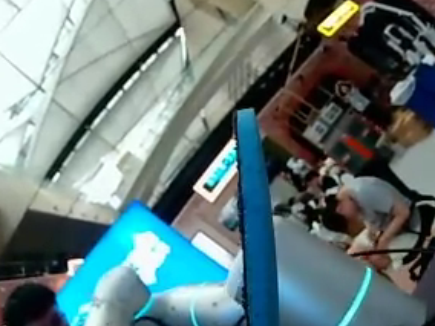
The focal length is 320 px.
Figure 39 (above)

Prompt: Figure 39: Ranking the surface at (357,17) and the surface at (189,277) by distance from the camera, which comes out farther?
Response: The surface at (357,17).

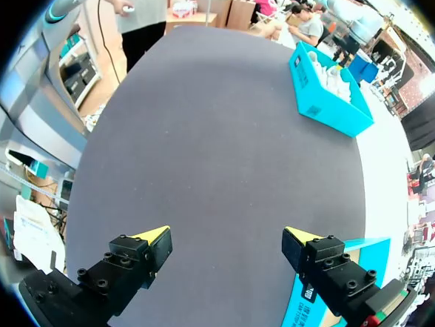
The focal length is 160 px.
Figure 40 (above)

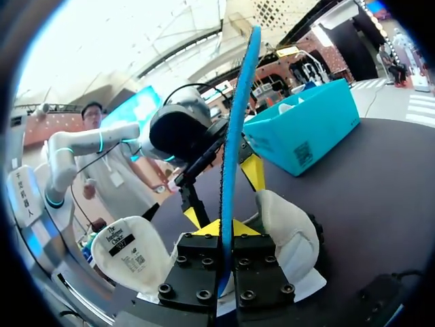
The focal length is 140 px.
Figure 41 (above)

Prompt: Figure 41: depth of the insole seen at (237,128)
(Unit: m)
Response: 0.06 m.

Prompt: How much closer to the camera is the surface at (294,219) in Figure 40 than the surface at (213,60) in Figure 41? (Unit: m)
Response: 4.76 m.

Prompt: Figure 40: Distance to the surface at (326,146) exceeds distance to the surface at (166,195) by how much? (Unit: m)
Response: 0.10 m.

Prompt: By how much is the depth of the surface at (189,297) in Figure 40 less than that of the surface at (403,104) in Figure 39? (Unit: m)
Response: 2.94 m.

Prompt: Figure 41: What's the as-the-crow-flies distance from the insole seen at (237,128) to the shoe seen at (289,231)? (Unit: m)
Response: 0.08 m.

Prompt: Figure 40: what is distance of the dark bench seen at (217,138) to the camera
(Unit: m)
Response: 0.39 m.

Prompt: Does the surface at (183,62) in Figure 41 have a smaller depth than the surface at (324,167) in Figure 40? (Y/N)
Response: N.

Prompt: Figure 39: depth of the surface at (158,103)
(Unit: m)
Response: 6.54 m.

